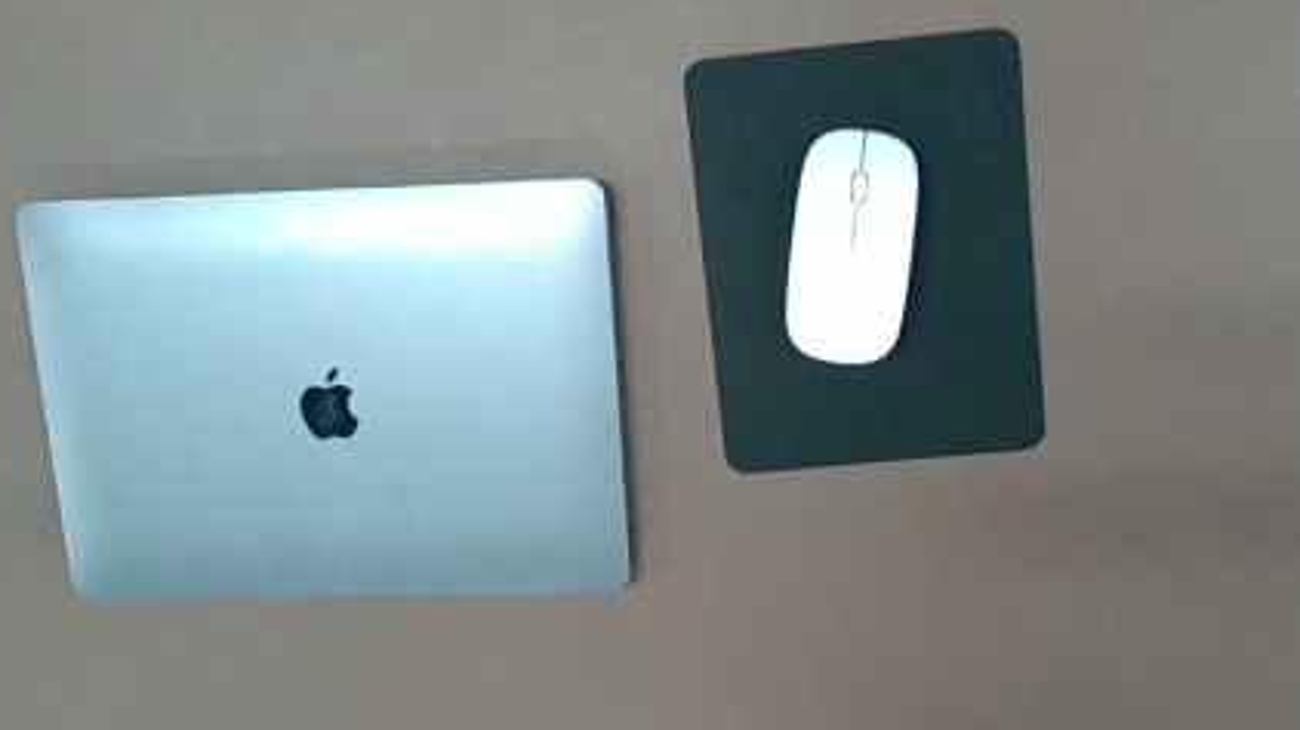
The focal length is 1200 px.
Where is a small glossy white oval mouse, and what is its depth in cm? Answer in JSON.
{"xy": [857, 170], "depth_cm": 57.8}
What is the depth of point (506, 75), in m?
0.59
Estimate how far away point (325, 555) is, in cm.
62.9
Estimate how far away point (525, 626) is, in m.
0.64
